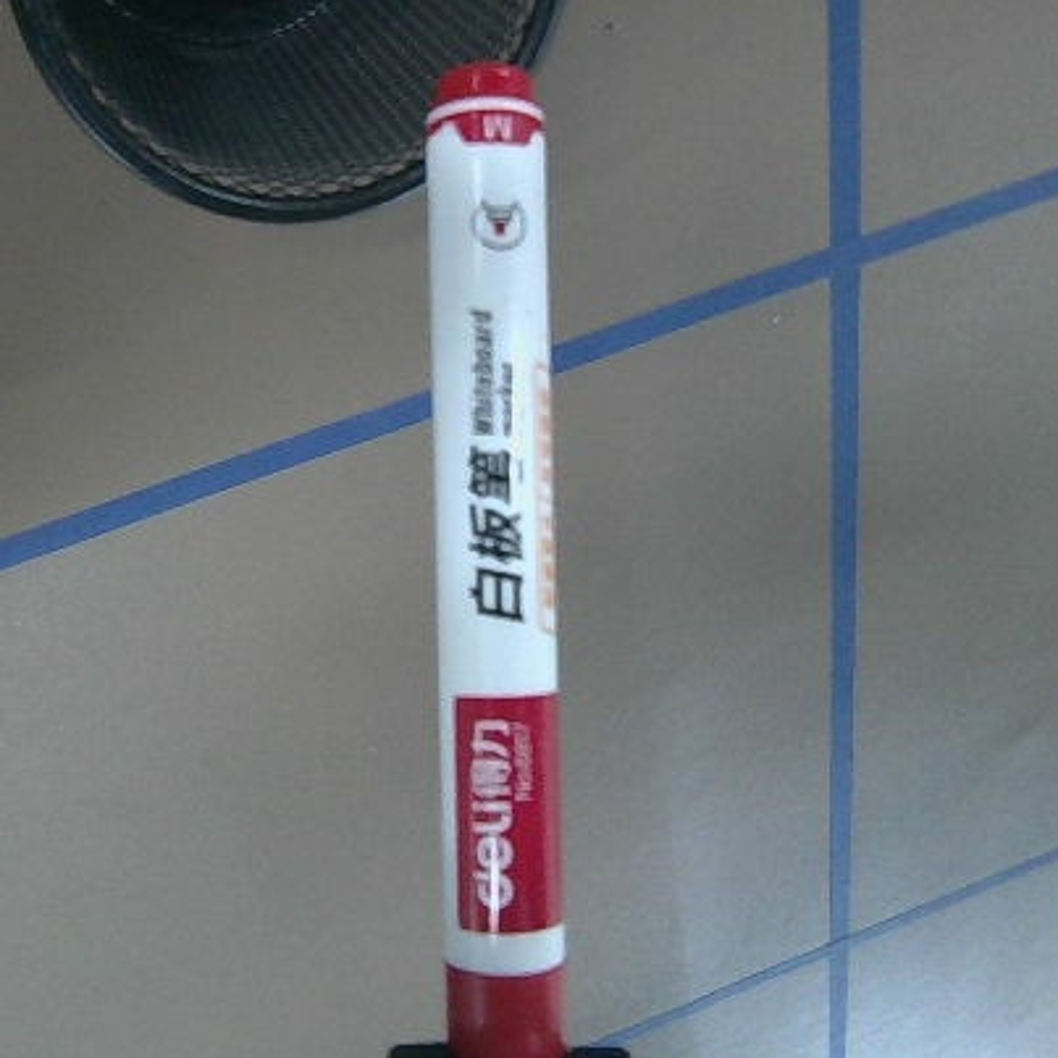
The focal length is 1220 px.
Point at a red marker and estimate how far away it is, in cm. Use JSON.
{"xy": [500, 686], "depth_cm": 14.4}
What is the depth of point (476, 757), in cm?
14.5
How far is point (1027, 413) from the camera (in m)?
0.444
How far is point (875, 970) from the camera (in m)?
0.657
